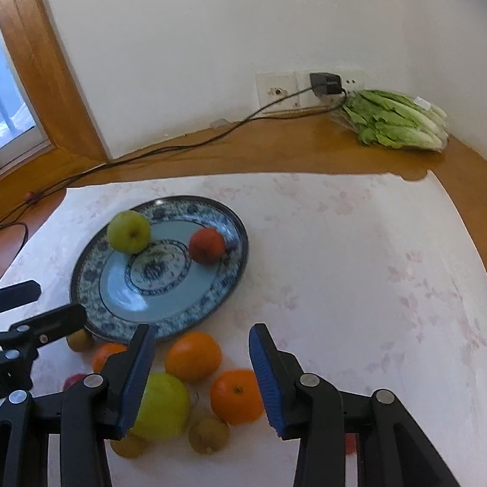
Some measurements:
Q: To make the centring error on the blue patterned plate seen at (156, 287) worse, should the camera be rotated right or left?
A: Right
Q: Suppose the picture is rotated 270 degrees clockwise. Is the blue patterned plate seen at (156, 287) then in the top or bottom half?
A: Bottom
